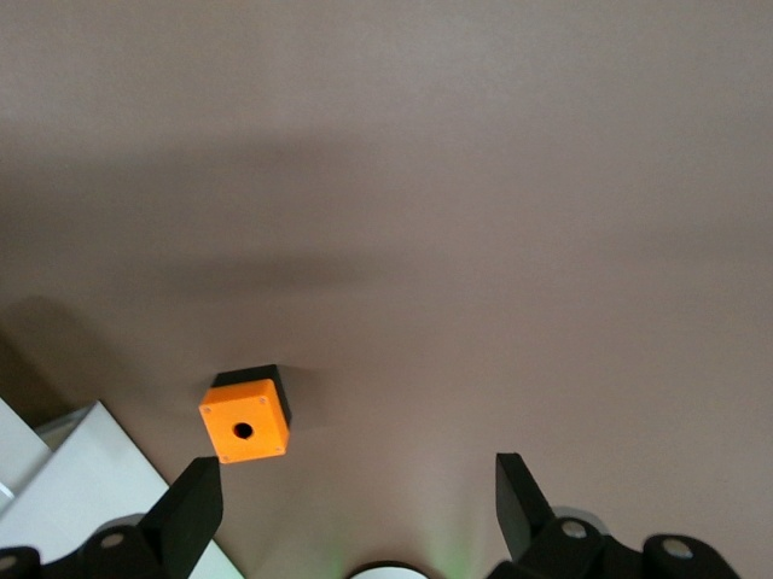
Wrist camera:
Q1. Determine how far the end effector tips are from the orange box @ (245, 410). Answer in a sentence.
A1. The orange box lies roughly 350 mm from the fingertips.

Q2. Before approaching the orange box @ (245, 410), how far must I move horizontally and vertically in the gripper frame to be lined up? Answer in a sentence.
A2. To center the orange box @ (245, 410) on the tool axis, the gripper moves 134 mm left and 99 mm down.

